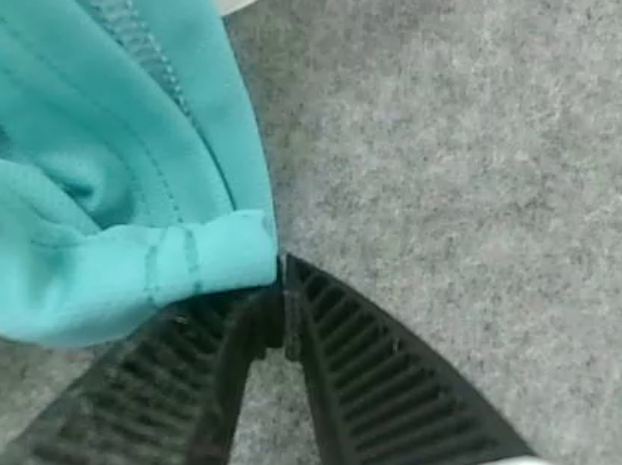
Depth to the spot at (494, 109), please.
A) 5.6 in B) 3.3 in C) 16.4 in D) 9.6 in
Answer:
A
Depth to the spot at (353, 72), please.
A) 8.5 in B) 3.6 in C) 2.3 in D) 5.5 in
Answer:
D
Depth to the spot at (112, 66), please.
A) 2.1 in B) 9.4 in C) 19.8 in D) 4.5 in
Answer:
D
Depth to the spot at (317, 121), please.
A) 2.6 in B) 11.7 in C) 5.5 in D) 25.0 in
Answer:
C
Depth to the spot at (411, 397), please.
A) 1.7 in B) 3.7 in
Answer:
B
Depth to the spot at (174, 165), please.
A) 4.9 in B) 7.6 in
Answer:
A
